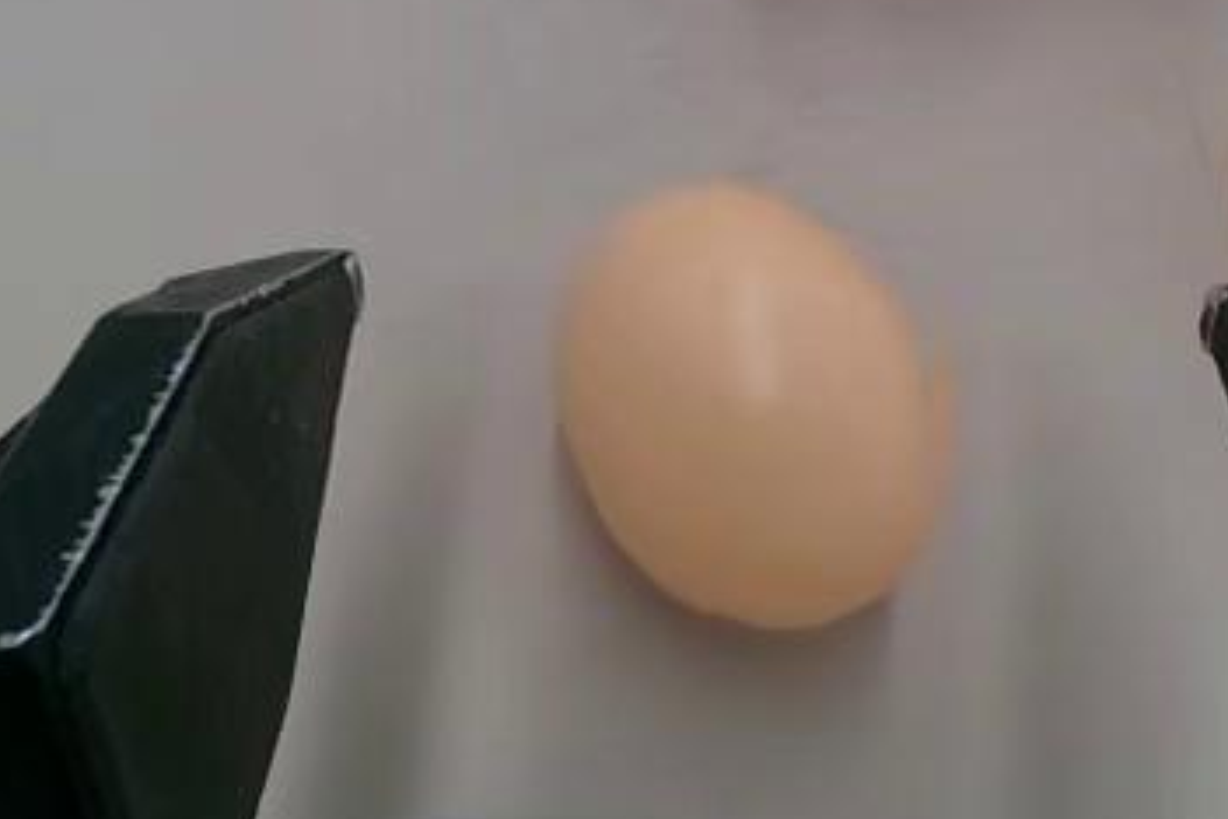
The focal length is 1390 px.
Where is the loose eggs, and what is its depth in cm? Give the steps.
Location: (753, 404)
Endpoints: (602, 228), (890, 588)
Size in the image = sqrt((890 - 602)^2 + (588 - 228)^2) = 461 px
Real size: about 4.5 cm
Depth = focal length * real size / size in the image = 1390 * 4.5 / 461 = 13.6 cm
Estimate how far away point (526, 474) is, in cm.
14.4
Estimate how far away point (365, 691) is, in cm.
13.3
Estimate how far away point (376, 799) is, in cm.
13.0
